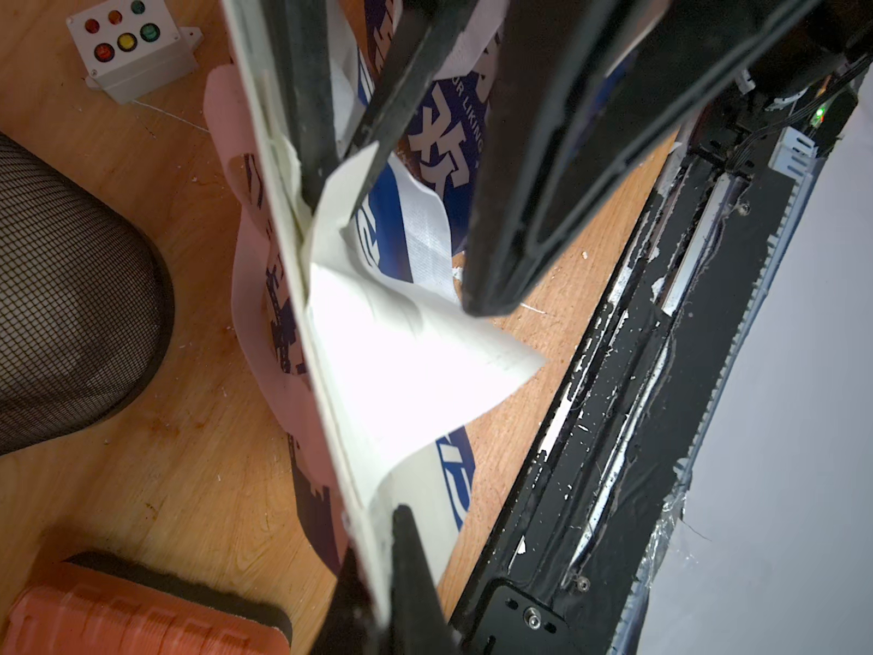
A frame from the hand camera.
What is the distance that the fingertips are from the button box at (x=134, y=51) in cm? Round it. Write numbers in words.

forty centimetres

